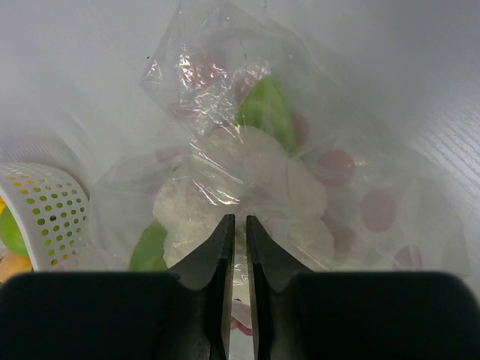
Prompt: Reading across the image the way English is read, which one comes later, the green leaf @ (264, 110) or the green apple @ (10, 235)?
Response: the green leaf

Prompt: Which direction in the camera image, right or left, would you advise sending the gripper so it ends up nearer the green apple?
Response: left

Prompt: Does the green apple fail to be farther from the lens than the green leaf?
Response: no

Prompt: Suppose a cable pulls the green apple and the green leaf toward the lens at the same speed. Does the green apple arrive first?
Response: no

